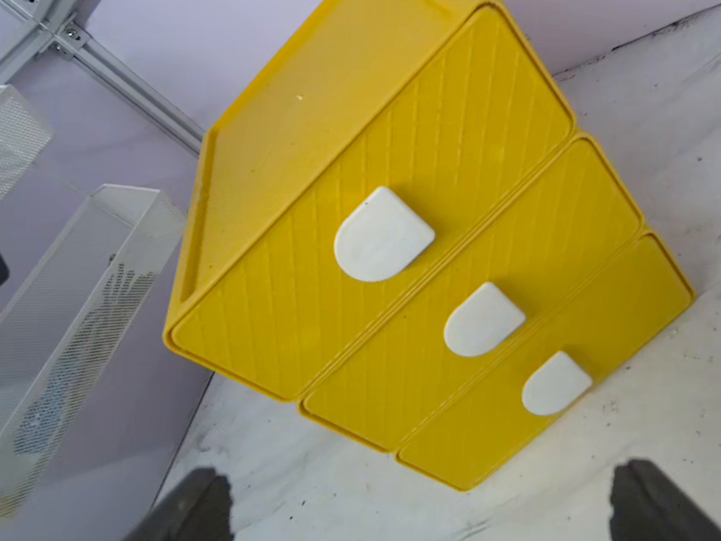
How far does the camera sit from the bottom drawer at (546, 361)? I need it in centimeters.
around 28.3 cm
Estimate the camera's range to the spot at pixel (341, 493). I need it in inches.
around 17.2 in
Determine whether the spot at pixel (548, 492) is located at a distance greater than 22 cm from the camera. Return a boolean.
true
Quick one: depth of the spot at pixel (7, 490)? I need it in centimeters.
around 53.6 cm
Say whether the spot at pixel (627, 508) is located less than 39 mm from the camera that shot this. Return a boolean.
false
